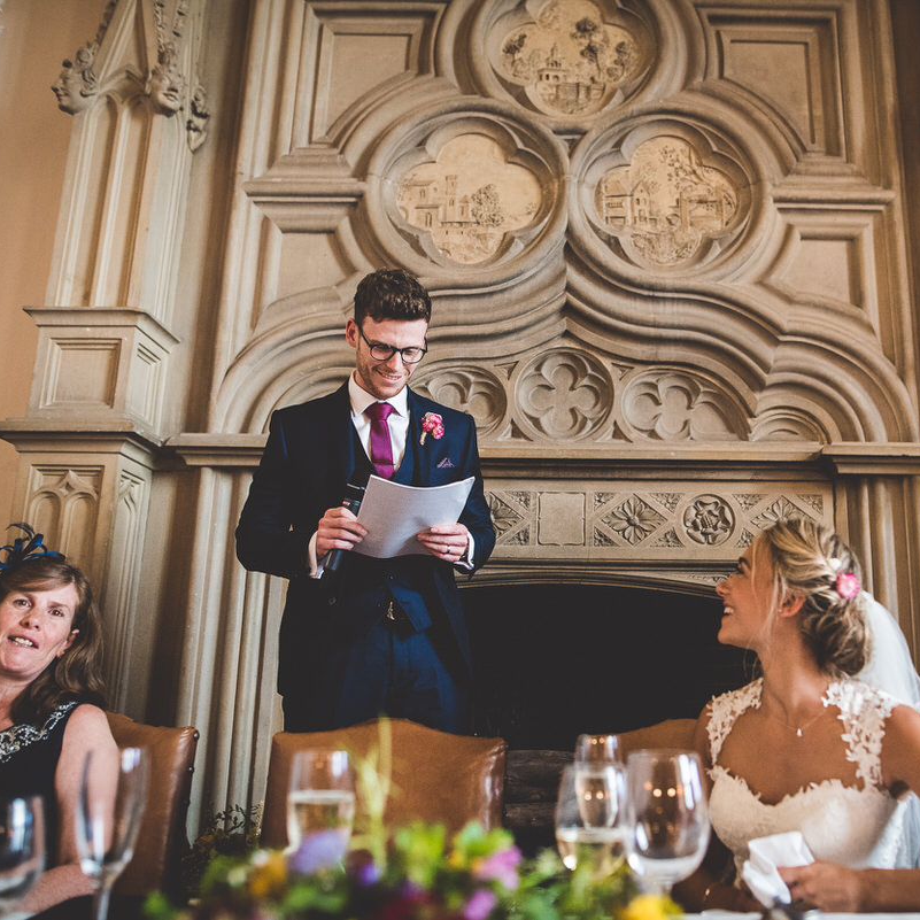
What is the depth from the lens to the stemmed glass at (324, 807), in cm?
102.8
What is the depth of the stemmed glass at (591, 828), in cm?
107.4
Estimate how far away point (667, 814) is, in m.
1.04
